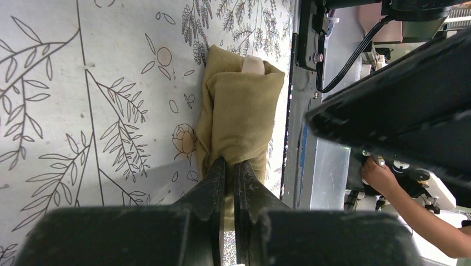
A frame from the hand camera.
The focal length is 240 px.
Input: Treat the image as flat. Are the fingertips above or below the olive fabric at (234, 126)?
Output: Below
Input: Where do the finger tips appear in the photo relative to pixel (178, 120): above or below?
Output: Below
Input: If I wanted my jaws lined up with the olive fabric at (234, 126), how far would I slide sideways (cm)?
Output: Right by 0.1 centimetres
